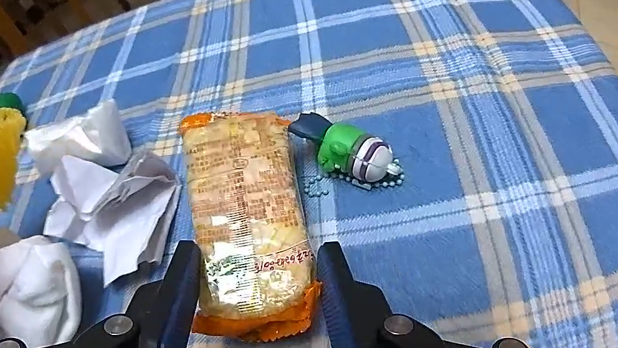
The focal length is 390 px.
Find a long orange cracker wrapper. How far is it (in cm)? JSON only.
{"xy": [258, 292], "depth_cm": 11.1}
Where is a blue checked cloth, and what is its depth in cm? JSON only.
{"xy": [542, 219], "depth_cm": 12.1}
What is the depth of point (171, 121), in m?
0.225
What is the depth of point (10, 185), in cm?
15.2
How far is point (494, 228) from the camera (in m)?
0.128
